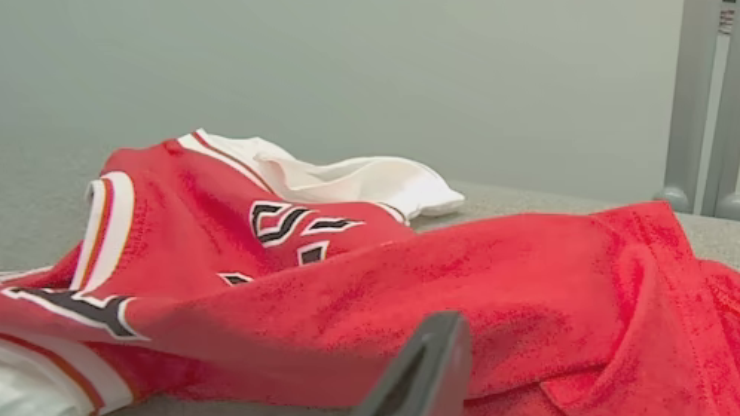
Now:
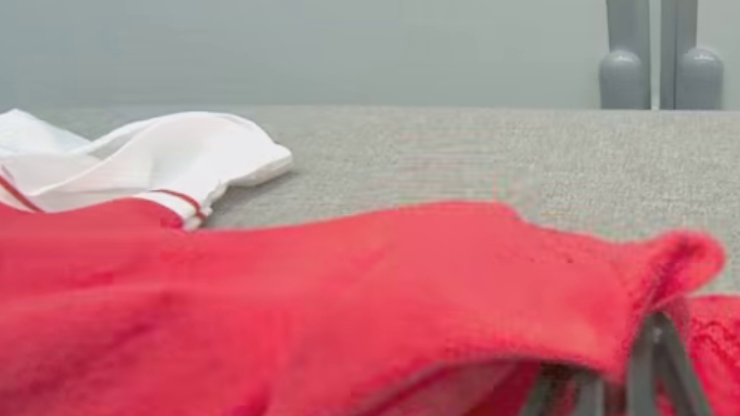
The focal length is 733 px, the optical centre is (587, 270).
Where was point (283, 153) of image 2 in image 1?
[459, 197]
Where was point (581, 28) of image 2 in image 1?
[637, 164]
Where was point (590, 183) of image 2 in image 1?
hidden
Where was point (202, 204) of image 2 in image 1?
[403, 217]
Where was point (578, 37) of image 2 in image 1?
[639, 174]
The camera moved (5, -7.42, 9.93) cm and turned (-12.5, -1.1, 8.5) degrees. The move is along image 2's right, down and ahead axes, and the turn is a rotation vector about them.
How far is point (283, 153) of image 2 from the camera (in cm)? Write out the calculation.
Same point in image 1: (459, 197)
Lens distortion: small
Corrected for the turn = (459, 197) rotated by (12.5, 1.1, -8.5) degrees = (446, 50)
Shift in x = 446 − 283 = 163 px
Pixels from centre = 446 − 587 = -141 px
Depth = (focal length × move right − pixels from centre × move ahead) ÷ shift = (733 × 5 − (-141) × 9.93) ÷ 163 = (3665 − (-1400.13)) ÷ 163 = 5065.13 ÷ 163 = 31.1 cm
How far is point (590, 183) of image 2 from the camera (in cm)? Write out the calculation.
Same point in image 1: hidden, so can't triangulate
Estimated depth ≈ 30.6 cm
